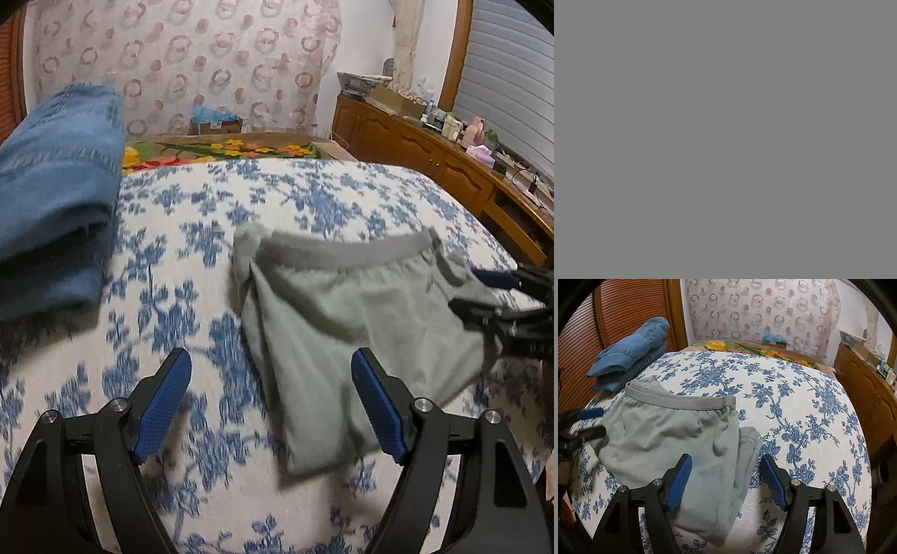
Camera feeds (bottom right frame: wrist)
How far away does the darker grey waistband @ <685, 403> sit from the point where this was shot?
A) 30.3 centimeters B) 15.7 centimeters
B
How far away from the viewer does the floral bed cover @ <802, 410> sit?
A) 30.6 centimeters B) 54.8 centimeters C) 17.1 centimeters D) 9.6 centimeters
C
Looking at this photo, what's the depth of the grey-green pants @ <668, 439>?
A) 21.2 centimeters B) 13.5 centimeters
B
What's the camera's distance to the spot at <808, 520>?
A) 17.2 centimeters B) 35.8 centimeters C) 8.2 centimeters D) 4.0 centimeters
C
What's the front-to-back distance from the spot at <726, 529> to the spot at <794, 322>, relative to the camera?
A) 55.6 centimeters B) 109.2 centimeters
B
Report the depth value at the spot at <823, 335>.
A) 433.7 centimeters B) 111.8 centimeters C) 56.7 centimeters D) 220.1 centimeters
B
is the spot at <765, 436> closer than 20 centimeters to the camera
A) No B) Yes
B
